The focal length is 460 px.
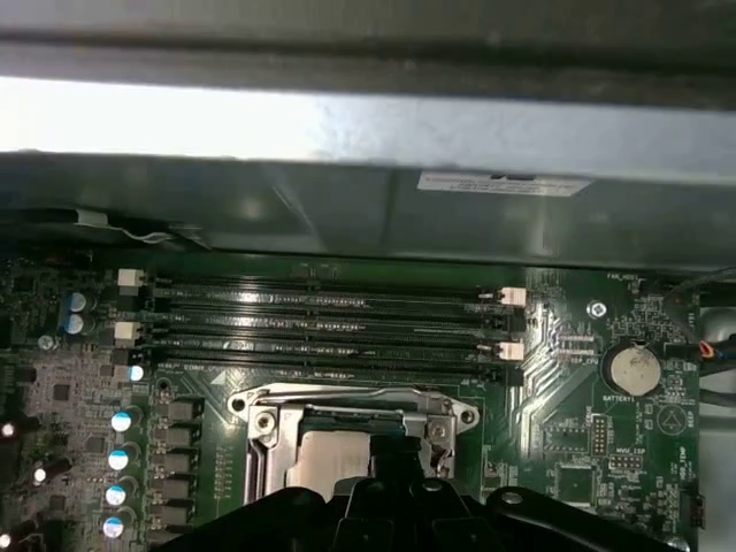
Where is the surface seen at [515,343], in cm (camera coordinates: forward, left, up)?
(17.1, -5.6, -2.3)

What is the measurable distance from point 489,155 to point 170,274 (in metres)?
0.173

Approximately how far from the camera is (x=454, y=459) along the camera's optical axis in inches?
7.28

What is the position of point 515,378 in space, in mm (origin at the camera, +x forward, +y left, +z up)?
(172, -57, -37)

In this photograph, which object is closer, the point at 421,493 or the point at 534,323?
the point at 421,493

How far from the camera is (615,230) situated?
119 mm

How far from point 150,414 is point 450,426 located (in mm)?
123

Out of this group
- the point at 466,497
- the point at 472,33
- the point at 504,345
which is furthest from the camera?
the point at 504,345

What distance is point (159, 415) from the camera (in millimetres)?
187

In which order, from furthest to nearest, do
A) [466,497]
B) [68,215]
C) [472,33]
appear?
[68,215], [466,497], [472,33]

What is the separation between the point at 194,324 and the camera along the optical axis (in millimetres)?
188

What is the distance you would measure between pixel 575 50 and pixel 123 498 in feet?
0.680

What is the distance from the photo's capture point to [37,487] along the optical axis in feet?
0.609

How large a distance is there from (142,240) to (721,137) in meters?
0.183

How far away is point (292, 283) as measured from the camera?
0.189 meters

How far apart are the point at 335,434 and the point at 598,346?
0.373 feet

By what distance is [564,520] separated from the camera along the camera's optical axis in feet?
0.313

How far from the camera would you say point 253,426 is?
0.183 metres

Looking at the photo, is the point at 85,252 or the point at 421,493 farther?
the point at 85,252

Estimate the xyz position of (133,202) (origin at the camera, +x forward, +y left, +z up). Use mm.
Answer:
(131, 67, 23)

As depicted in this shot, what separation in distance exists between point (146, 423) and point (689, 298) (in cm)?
23.1

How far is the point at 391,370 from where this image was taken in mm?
186
